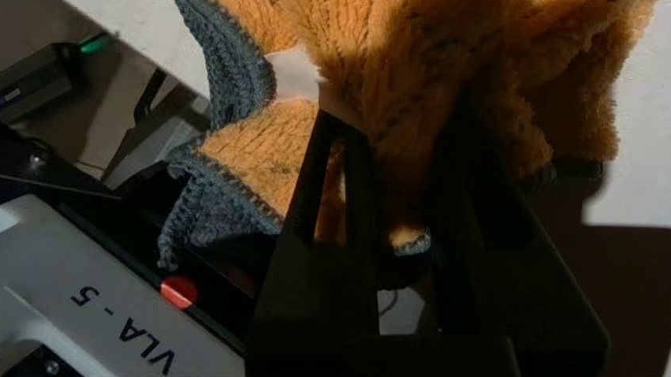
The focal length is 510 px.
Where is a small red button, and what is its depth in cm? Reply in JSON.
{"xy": [179, 292], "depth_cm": 27.9}
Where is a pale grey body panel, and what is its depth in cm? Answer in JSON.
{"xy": [9, 304], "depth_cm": 22.6}
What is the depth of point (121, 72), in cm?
100.2
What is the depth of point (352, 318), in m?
0.072
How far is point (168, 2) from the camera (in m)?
0.142
